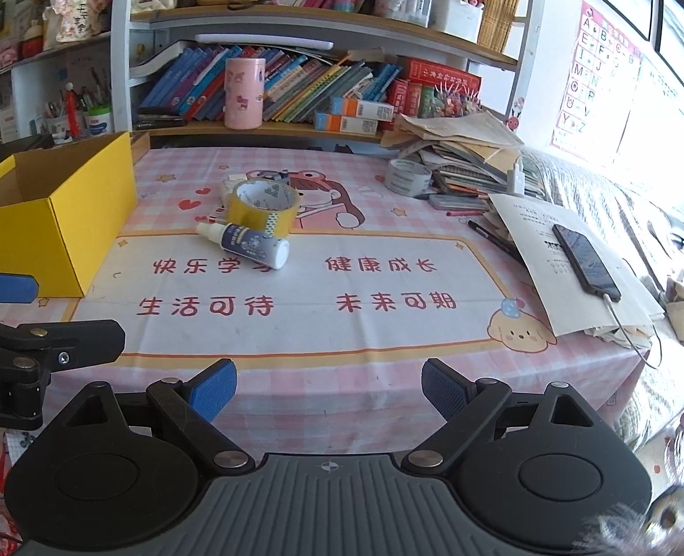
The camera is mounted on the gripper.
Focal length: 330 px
Between the surface at [406, 323] and the surface at [252, 120], the one lying at greater depth is the surface at [252, 120].
Between the surface at [222, 385] and the surface at [79, 295], the lens is nearest to the surface at [222, 385].
Relative to the camera, the surface at [335, 384] sits at a depth of 256 mm.
The real-world distance between the surface at [335, 384] and the surface at [222, 385] is approximately 158 mm.
The camera is separated from the surface at [95, 305] by 267 mm.
